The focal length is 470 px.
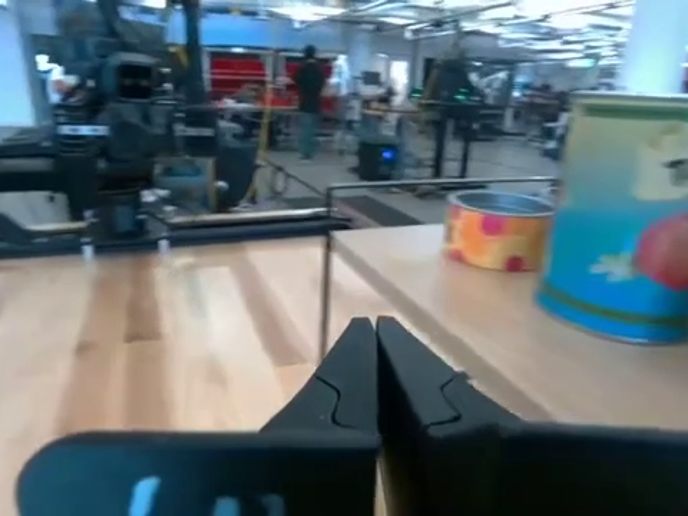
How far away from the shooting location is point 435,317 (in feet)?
0.688

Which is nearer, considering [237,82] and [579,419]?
[579,419]

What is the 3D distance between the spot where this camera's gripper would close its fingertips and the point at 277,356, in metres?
0.342

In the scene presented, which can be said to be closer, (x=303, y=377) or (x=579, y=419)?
(x=579, y=419)

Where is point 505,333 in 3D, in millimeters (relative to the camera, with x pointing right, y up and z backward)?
(67, -32, -198)

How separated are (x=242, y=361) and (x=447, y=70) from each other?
4739mm

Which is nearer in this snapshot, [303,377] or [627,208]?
[627,208]

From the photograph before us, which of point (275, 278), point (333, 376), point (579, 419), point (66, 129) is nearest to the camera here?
point (333, 376)

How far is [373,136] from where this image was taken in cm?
486.0

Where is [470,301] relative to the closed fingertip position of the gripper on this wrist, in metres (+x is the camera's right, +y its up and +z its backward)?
(0.055, -0.001, -0.116)

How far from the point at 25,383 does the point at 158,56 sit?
0.398m

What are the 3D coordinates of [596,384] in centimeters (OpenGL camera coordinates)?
(8.9, -4.5, -16.7)

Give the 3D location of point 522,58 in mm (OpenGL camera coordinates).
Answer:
(1758, 1977, -4691)

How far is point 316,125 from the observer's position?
4.799 m

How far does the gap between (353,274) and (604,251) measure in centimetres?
45.7

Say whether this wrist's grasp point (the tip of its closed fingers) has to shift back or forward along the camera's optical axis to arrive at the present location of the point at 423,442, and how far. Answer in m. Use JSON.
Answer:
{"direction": "back", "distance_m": 0.045}

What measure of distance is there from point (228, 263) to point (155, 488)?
2.100ft

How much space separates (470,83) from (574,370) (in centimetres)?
493.0

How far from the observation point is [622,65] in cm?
463.7

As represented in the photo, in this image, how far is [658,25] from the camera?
4.310 metres

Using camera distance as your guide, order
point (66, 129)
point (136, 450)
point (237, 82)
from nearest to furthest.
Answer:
point (136, 450) < point (66, 129) < point (237, 82)

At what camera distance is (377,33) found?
4.609 metres

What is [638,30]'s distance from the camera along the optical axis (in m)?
4.363

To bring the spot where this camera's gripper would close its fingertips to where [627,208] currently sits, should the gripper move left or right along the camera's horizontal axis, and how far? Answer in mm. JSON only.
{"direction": "right", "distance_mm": 104}

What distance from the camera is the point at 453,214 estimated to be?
286mm

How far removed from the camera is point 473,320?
0.207 m

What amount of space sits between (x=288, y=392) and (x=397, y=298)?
0.186 metres
